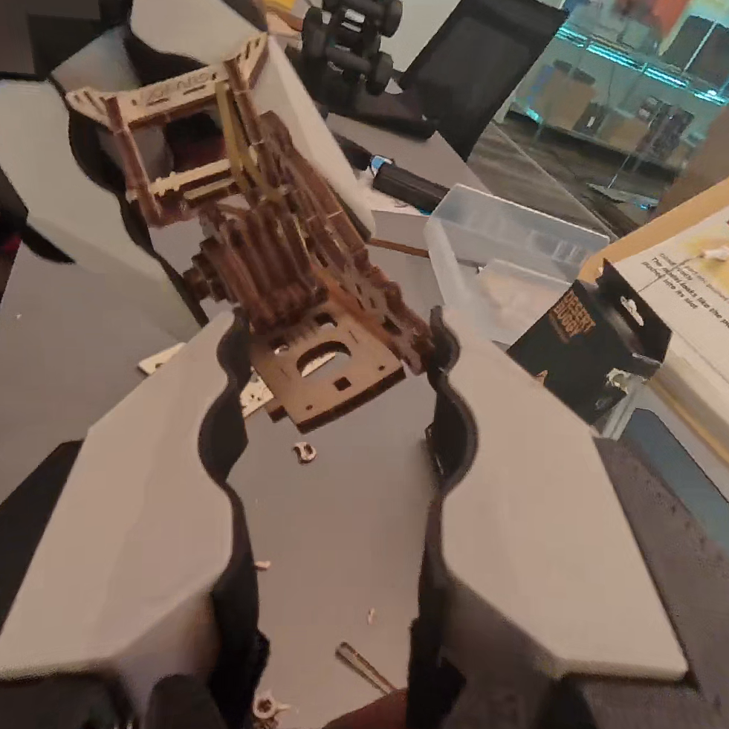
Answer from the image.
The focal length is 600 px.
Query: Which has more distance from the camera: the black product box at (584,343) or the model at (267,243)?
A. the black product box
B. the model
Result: A
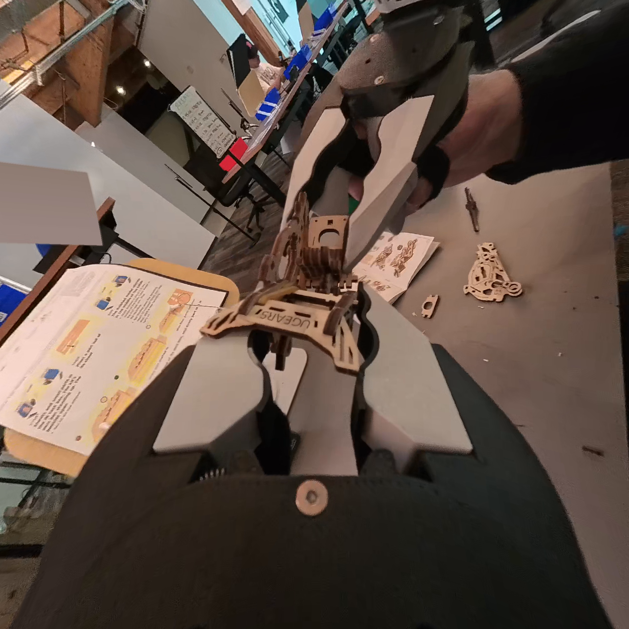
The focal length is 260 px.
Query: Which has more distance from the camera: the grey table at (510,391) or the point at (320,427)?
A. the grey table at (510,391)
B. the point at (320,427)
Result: B
